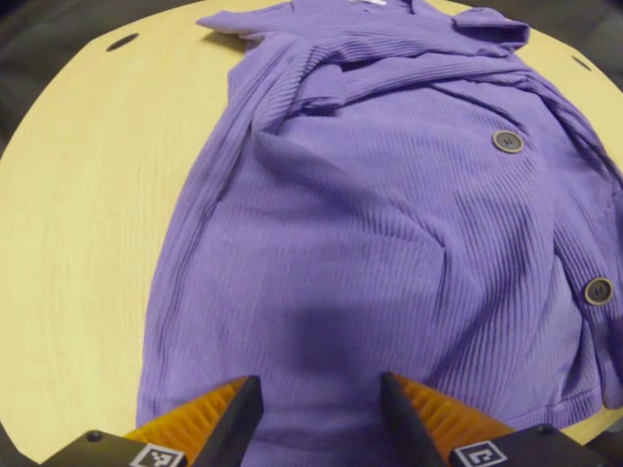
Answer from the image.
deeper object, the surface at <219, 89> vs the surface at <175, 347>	the surface at <219, 89>
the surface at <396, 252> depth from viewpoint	15 cm
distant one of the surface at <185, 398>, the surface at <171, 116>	the surface at <171, 116>
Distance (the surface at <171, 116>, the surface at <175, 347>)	20 cm
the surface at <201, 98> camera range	21 cm
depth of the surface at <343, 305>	14 cm
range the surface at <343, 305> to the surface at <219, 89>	22 cm
